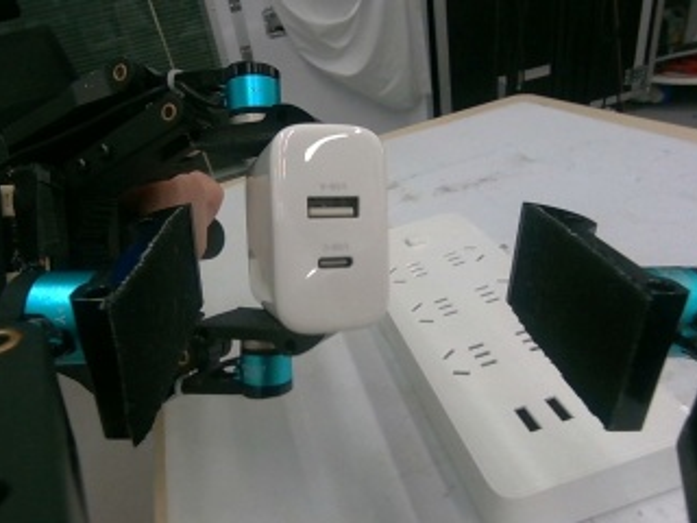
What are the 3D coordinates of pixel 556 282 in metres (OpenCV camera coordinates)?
(0.041, 0.004, 0.095)

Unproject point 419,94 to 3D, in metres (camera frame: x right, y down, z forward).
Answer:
(0.276, -0.657, 1.884)

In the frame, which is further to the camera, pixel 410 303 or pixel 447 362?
pixel 410 303

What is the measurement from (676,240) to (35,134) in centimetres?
37.7

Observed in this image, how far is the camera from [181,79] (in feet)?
0.45

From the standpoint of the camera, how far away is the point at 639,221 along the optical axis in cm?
36.5

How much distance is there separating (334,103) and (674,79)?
1.71 meters

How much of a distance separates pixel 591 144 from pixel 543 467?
416mm

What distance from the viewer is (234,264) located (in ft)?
1.35

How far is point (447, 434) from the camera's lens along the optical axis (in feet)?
0.70

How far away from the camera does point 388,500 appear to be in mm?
209

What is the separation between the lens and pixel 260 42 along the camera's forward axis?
1.77 meters

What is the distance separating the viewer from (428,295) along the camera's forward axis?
280 millimetres

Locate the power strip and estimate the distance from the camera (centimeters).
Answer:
(497, 360), 22.9 centimeters

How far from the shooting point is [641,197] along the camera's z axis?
0.40 m

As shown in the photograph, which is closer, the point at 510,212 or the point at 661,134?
the point at 510,212

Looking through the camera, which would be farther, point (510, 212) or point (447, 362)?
point (510, 212)

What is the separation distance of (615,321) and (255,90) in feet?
0.33
